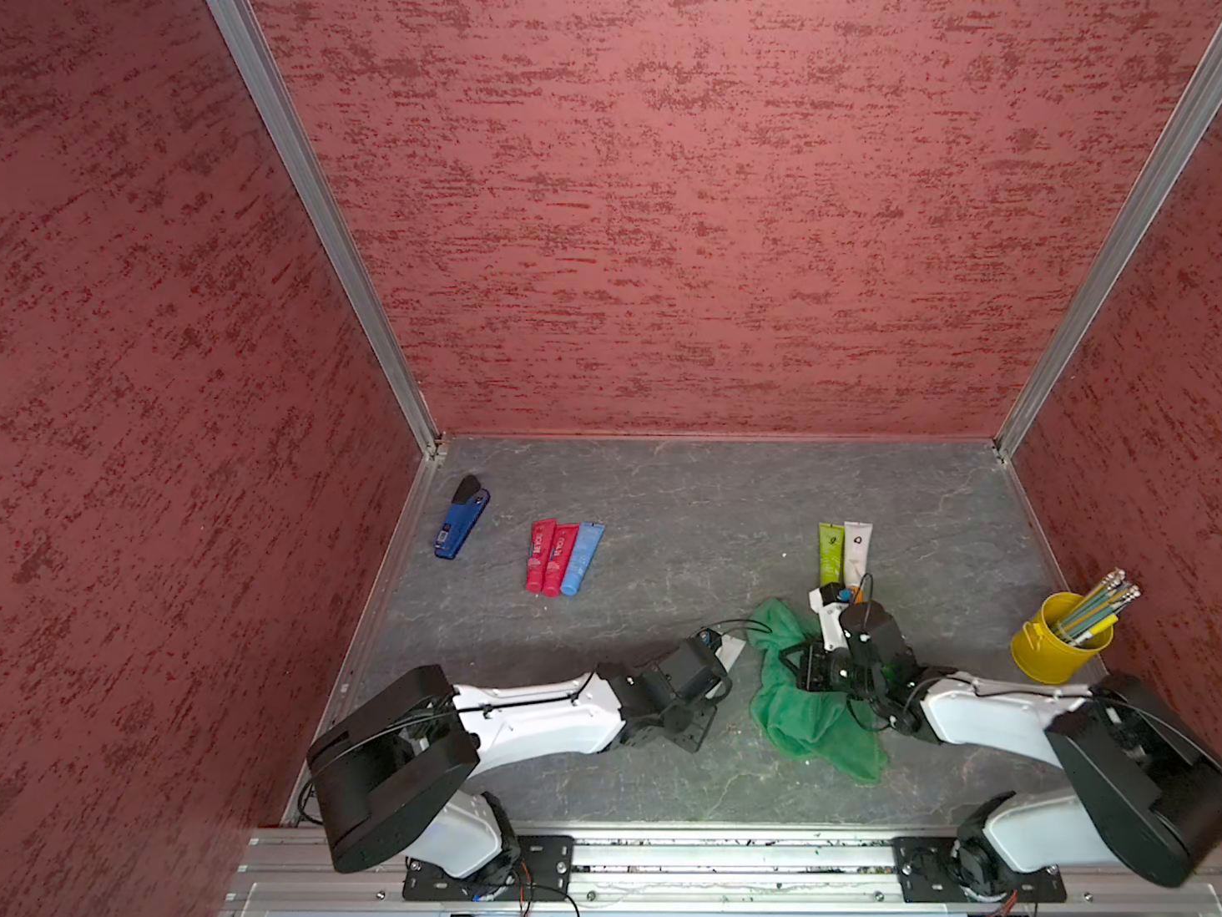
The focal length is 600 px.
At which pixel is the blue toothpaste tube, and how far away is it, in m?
(588, 541), 1.059 m
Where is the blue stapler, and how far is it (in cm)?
(471, 499), 112.1 cm
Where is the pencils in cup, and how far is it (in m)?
(1097, 611), 0.840 m
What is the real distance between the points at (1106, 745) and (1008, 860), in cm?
25.5
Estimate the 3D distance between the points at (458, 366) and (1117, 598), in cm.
113.2
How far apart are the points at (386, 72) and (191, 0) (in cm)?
20.6
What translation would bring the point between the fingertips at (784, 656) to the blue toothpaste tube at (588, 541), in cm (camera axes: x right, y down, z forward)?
-32.1, -16.3, 14.6
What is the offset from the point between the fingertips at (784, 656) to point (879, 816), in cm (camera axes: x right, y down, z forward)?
10.9, 18.2, -11.1
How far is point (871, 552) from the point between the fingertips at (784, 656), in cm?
26.8
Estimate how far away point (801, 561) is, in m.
1.053
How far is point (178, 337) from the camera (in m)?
0.656
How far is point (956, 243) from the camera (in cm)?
94.0
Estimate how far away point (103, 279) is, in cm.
57.5
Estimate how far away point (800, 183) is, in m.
0.867
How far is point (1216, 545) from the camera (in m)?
0.775
